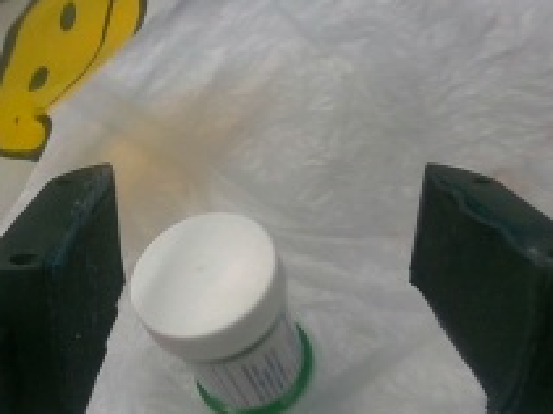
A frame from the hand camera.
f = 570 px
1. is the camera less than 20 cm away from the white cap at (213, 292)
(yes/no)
yes
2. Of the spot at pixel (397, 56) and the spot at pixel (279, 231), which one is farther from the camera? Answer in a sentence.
I'd go with the spot at pixel (397, 56).
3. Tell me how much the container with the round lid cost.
Can't tell from the photo.
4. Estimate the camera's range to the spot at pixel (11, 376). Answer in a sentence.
I'd estimate 7.5 cm.
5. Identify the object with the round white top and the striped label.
It is a small bottle or jar with a white lid.
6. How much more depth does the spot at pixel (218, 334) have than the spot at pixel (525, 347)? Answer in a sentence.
The spot at pixel (218, 334) is farther by 5.2 cm.
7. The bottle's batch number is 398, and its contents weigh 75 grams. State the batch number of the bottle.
The bottle's batch number is 398.
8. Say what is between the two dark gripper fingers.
A bottle with a white lid.
